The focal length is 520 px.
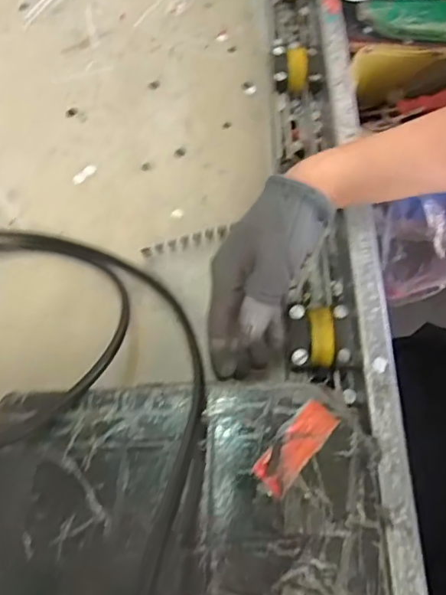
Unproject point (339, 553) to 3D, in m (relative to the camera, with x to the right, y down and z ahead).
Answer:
(0.075, 0.151, 0.360)

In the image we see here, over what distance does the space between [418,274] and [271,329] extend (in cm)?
53.8

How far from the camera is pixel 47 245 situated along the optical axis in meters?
0.516

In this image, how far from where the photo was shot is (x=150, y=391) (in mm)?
395

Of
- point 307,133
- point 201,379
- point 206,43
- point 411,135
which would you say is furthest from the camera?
point 206,43

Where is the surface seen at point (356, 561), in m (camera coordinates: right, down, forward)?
(0.085, 0.155, 0.359)

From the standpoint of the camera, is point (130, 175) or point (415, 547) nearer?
point (415, 547)

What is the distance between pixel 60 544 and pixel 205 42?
506mm

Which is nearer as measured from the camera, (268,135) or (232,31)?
(268,135)

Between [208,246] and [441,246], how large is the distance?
486mm

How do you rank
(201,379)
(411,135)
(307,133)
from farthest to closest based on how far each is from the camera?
(307,133), (201,379), (411,135)

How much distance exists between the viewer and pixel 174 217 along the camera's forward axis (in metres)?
0.528

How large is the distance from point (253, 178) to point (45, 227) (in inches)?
8.35

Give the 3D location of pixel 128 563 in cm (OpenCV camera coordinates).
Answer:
(-5.4, 15.2, 36.6)

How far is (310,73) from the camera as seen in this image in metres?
0.512

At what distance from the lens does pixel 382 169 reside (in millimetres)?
365

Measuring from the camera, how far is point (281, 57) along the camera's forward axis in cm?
51.8

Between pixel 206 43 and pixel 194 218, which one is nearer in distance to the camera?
pixel 194 218

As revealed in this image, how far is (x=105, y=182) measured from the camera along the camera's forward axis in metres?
0.545

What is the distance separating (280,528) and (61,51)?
55.4 cm

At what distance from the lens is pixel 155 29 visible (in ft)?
1.983

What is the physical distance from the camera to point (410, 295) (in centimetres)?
92.3

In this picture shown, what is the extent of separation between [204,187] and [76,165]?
0.453 feet
